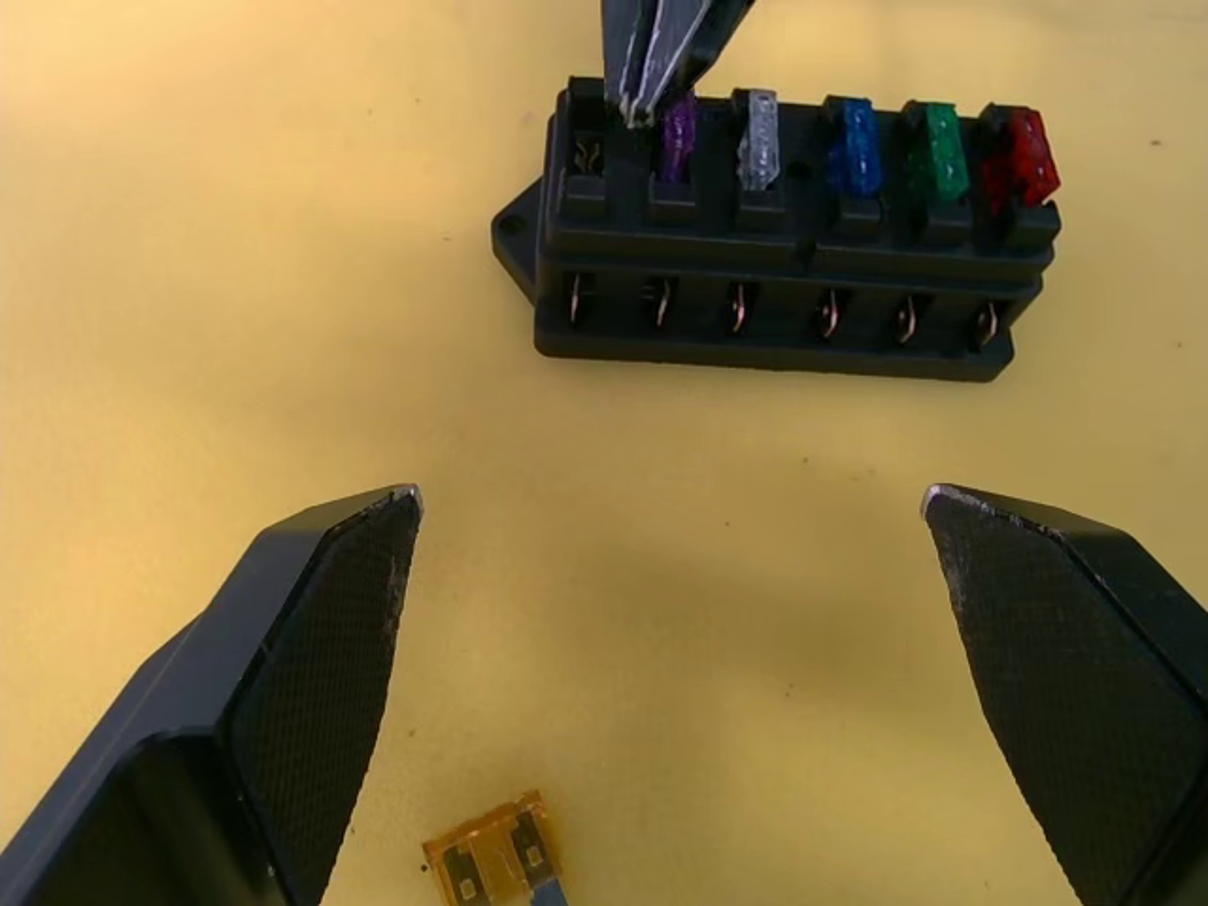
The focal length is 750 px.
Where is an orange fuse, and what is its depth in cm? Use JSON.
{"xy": [497, 857], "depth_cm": 10.8}
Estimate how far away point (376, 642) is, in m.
0.086
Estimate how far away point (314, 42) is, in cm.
18.0
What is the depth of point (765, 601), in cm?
12.5
